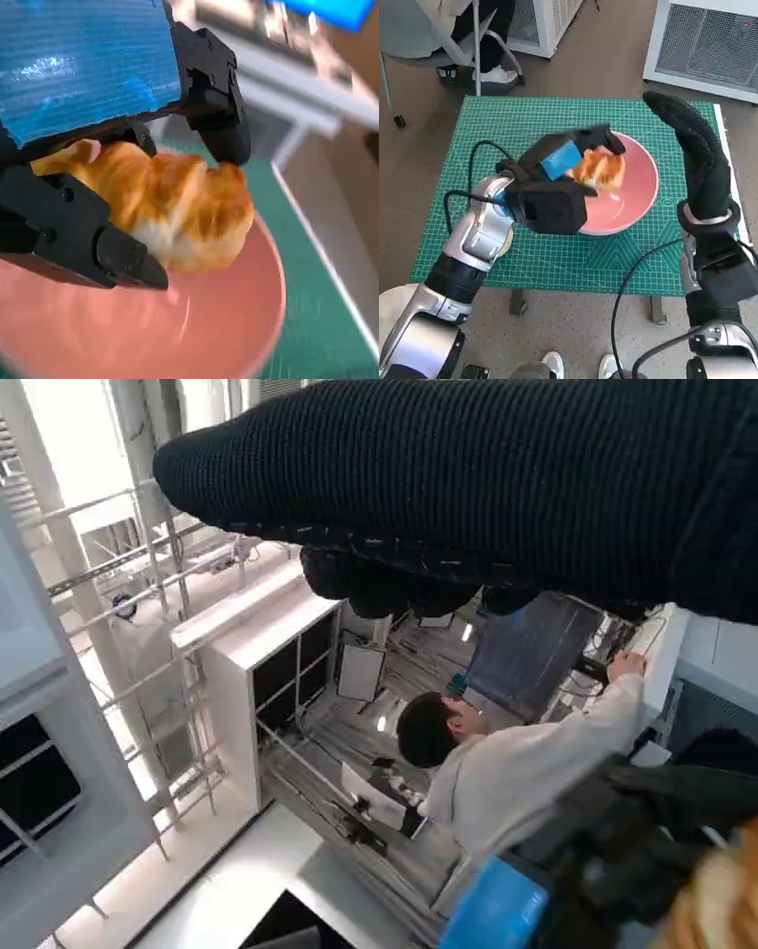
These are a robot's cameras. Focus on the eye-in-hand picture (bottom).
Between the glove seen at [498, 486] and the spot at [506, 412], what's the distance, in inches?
It comes to 0.4 in.

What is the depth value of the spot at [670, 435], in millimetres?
Close to 53 mm.

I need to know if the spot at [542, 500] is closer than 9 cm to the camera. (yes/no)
Yes

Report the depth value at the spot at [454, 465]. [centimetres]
Maybe 6.5 cm.

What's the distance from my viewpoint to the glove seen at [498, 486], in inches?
Roughly 2.5 in.

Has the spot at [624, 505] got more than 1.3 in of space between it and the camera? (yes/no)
Yes

